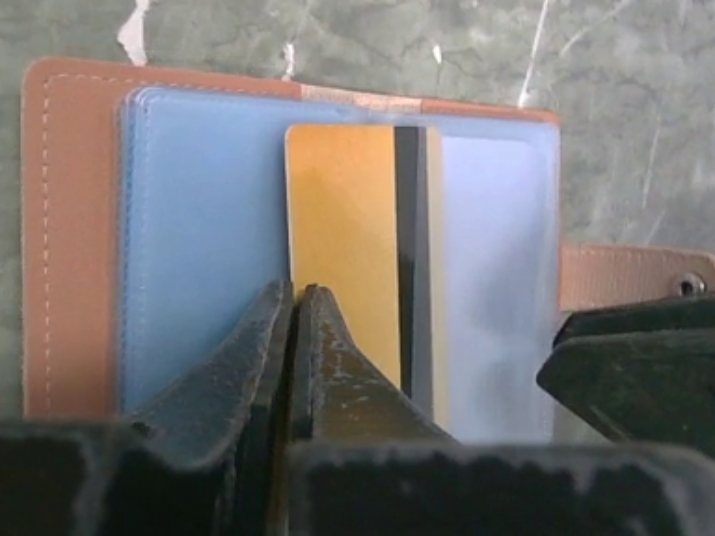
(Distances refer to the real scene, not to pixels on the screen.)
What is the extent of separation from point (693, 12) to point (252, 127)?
0.208 metres

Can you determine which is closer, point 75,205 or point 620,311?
point 75,205

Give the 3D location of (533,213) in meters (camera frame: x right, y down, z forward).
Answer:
(0.051, -0.016, 0.214)

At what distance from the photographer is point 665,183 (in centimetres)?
27.3

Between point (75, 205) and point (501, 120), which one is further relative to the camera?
point (501, 120)

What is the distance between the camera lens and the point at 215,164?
144 mm

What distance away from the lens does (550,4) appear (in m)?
0.220

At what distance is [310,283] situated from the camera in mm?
156

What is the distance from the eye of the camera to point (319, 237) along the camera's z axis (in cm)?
15.7

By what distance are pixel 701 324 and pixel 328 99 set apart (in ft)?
0.357

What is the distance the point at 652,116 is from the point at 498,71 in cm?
8.5

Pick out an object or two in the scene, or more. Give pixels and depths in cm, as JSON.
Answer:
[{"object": "yellow-orange credit card", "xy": [343, 216], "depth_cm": 16.1}]

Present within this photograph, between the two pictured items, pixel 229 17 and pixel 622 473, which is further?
pixel 229 17

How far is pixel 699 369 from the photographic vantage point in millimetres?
159

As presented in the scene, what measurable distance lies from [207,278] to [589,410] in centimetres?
9.1

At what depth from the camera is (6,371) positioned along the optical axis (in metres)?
0.133

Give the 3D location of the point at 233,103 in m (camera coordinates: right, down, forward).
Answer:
(-0.025, -0.034, 0.147)

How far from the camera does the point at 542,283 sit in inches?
8.70
